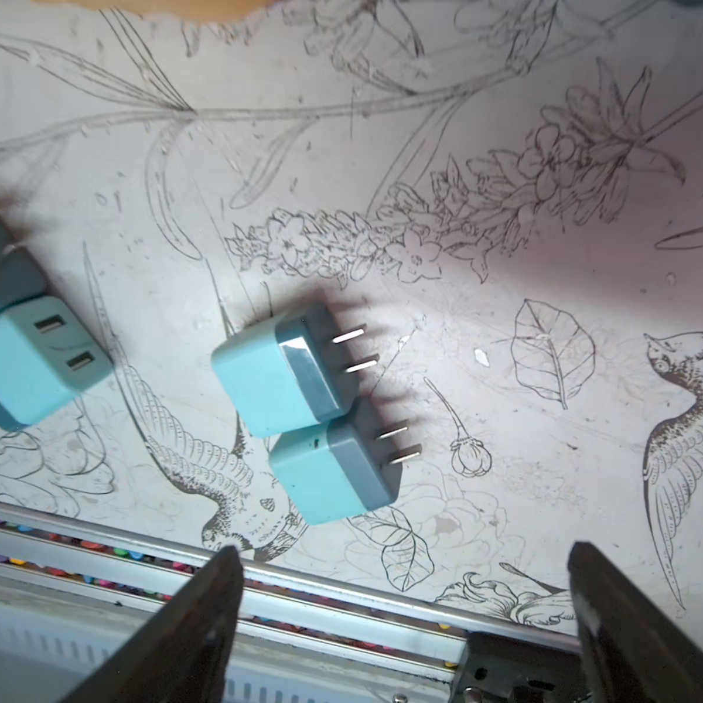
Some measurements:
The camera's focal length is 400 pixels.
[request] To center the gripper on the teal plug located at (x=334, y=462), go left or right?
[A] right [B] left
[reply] B
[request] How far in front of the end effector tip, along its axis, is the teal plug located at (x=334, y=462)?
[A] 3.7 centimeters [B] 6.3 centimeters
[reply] B
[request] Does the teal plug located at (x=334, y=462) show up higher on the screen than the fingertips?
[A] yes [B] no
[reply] A
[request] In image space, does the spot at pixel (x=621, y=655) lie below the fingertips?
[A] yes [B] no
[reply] A
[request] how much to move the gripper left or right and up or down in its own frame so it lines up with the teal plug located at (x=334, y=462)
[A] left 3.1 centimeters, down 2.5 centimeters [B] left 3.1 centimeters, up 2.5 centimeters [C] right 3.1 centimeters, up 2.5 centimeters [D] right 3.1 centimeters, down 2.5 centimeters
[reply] A
